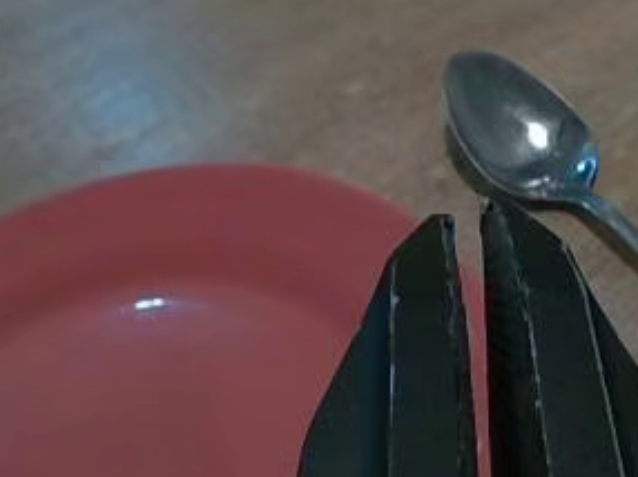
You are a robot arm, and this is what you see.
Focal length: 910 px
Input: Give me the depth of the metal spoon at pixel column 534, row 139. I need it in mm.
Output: about 272 millimetres
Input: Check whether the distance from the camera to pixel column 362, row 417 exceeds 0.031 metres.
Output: yep
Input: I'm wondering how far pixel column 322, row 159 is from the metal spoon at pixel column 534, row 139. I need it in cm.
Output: about 7 centimetres
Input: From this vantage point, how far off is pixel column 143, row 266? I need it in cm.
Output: about 26 centimetres
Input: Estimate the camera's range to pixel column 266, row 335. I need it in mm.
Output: about 242 millimetres
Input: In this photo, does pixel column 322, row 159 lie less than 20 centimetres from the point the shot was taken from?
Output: nope
